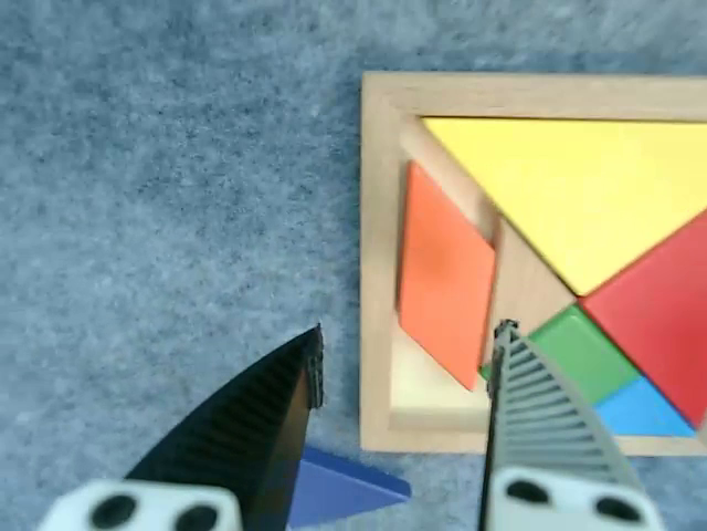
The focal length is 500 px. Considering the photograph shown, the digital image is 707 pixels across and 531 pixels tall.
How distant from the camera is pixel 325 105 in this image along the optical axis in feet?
0.43

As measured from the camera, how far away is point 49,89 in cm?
12.9

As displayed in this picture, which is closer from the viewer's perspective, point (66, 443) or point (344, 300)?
point (344, 300)

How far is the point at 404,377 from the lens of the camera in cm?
16.2

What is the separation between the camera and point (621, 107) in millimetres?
120

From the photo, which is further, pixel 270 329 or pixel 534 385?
pixel 270 329

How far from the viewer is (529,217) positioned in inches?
5.18

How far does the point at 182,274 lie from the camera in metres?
0.15

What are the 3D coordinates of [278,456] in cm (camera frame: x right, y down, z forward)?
(-1.4, 3.5, 9.3)

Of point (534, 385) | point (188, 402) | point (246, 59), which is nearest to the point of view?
point (534, 385)

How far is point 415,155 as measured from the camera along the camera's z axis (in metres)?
0.13

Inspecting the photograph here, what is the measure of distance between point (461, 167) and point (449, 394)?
7.6 centimetres

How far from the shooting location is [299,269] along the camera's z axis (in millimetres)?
149

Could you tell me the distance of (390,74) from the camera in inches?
4.67

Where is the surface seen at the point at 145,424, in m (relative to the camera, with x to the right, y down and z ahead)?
(-0.073, 0.055, 0.175)

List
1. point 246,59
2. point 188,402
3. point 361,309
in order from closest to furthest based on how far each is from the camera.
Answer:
1. point 246,59
2. point 361,309
3. point 188,402

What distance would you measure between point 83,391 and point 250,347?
6.0cm

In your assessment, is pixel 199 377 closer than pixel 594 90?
No

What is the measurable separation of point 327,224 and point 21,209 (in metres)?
0.09

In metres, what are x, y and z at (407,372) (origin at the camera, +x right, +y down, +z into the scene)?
(0.017, 0.034, 0.161)

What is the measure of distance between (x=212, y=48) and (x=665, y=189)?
0.12 m

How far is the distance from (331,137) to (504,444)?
0.284ft

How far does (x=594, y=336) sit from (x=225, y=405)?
10.6 cm
